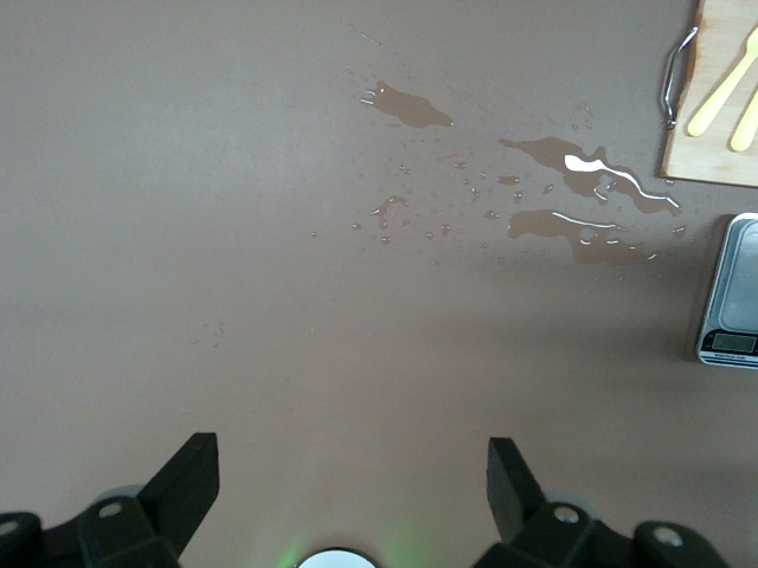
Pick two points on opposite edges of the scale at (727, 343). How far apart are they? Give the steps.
Physical size ≈ 18.4 cm
Opposite edges: (727, 228), (727, 365)
Apparent size = 365 - 228 = 137 px
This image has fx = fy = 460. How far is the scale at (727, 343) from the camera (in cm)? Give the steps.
Distance = focal length × physical size / apparent size = 460 × 18.4 / 137 = 61.8 cm
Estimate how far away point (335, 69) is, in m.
0.570
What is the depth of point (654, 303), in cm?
62.3
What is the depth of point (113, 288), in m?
0.637
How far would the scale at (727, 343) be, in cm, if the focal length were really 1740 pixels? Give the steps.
Distance = focal length × physical size / apparent size = 1740 × 18.4 / 137 = 233.7 cm
